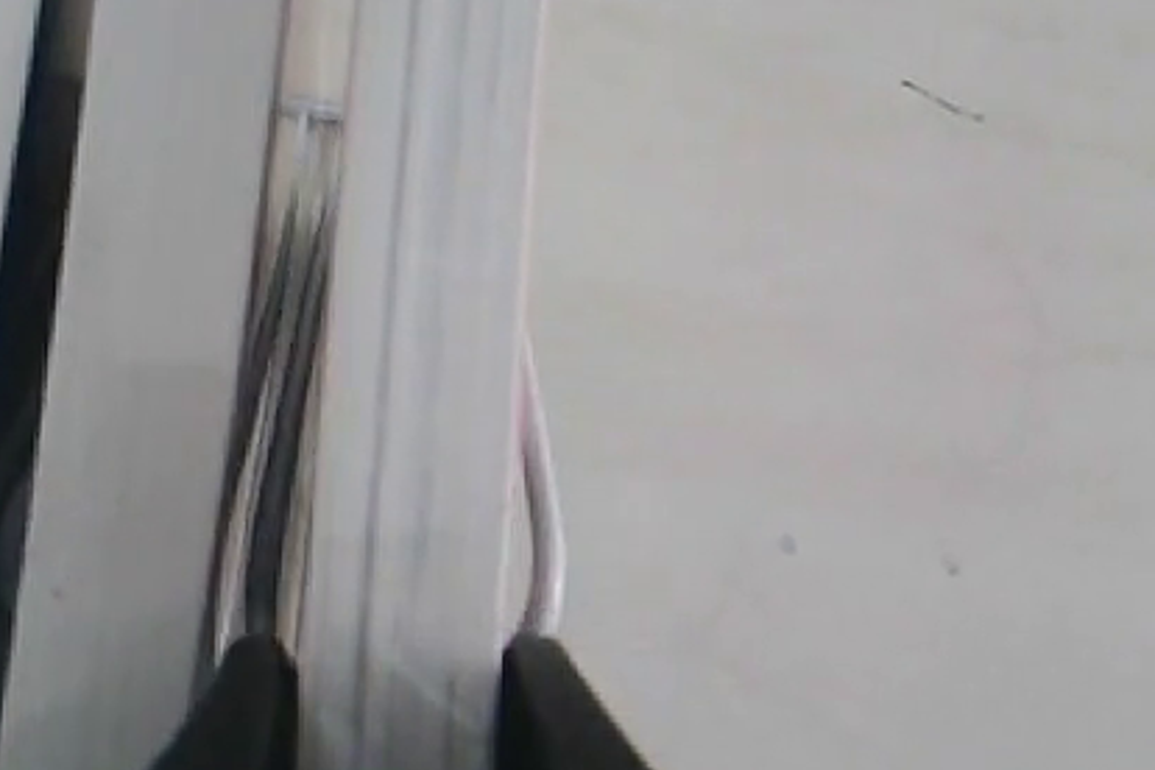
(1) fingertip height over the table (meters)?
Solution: 0.219
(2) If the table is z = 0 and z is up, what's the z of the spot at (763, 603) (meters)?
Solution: 0.000
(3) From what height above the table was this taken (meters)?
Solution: 0.341
